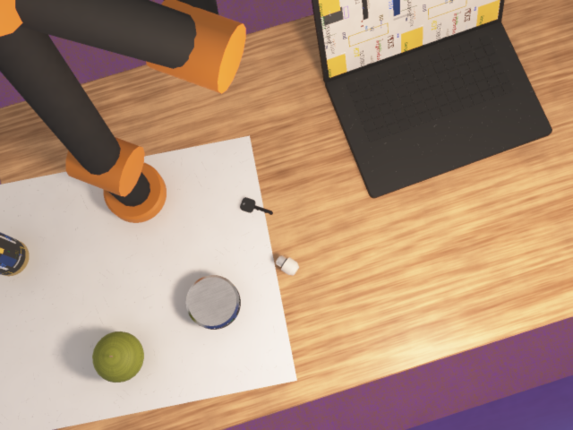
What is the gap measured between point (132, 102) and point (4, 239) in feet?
1.045

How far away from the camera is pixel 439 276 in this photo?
111.6cm

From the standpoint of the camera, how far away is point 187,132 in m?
1.182

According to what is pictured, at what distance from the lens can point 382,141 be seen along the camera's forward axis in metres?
1.156

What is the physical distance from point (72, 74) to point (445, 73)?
679 mm

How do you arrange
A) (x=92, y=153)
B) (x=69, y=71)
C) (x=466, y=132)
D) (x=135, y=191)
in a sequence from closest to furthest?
(x=69, y=71), (x=92, y=153), (x=135, y=191), (x=466, y=132)

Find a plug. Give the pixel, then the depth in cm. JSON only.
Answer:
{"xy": [287, 265], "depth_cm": 110.2}

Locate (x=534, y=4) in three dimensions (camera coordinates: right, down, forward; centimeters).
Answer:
(44.1, -37.4, 121.6)

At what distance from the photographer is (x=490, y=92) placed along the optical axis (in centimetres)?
116.9

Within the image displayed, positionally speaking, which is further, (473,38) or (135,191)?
(473,38)

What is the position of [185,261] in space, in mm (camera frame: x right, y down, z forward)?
(-166, 76, 1133)

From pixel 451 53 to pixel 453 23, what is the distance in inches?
1.97

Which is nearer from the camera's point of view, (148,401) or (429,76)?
(148,401)

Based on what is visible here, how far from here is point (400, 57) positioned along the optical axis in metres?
1.188

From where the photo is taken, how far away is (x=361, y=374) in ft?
3.564

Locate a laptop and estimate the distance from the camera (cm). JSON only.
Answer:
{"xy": [423, 86], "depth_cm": 117.4}

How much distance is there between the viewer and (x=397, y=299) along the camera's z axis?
1110 millimetres

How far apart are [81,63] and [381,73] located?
1.034m

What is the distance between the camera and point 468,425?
55.60 inches
